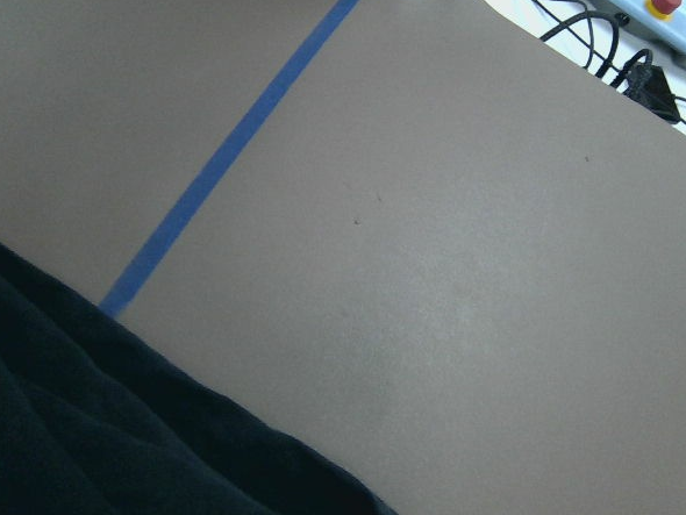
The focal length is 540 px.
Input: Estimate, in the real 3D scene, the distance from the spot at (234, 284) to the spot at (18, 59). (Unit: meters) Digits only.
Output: 0.149
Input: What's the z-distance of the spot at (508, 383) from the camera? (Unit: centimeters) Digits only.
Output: 27.0
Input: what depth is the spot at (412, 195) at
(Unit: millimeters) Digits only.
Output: 297
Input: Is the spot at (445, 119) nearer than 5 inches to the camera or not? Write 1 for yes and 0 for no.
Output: 0
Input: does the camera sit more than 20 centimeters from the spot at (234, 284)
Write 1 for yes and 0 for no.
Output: 1
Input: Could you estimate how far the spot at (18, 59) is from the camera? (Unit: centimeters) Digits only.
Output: 25.5
